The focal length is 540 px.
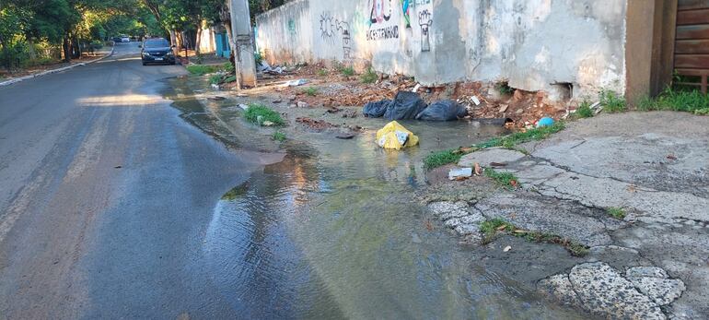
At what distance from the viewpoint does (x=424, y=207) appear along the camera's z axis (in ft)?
16.2

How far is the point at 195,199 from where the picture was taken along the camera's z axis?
5555mm

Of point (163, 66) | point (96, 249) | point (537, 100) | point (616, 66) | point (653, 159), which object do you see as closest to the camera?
point (96, 249)

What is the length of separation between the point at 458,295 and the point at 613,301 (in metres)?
0.90

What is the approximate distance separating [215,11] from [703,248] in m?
27.6

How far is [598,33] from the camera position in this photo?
7.38 m

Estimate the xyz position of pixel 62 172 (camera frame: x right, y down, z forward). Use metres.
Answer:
(-3.67, 0.16, 6.73)

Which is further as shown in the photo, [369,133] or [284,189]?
[369,133]

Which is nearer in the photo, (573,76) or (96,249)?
(96,249)

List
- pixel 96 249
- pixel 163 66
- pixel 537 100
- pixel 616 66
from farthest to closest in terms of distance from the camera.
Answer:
pixel 163 66, pixel 537 100, pixel 616 66, pixel 96 249

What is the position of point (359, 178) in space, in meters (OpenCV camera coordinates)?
(0.06, 0.21, 6.16)

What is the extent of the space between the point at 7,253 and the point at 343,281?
9.11ft

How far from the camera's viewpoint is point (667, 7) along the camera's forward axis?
6.83 meters

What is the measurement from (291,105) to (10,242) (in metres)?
8.26

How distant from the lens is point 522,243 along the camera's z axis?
13.1 ft

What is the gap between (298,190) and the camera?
19.1ft

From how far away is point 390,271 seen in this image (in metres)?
3.78

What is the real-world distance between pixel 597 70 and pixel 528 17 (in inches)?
64.2

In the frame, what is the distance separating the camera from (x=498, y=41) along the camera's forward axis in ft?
31.2

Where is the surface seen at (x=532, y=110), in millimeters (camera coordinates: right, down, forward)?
(2947, -822, 8852)

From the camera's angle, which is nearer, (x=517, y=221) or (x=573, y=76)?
(x=517, y=221)

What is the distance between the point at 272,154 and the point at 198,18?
2706 cm

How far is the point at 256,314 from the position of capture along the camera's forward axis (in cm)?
328
